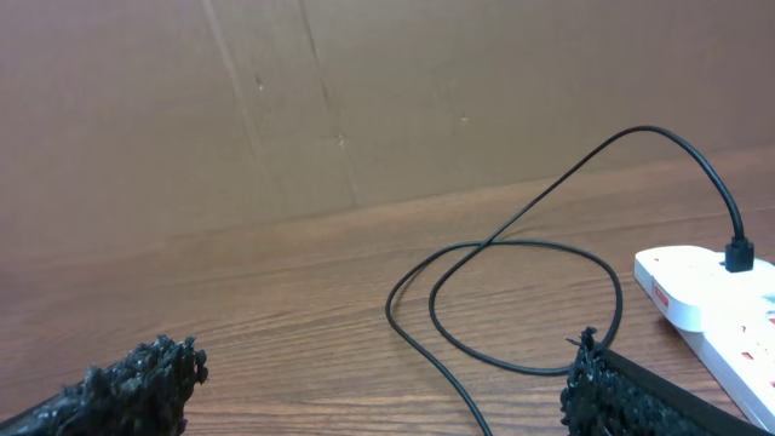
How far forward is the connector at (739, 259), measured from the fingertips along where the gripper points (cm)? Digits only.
15.1
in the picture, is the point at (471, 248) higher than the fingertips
yes
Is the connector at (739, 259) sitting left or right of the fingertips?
right
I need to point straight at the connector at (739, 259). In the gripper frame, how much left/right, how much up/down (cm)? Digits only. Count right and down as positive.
[23.2, 6.1]
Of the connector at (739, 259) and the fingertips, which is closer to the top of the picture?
the connector at (739, 259)
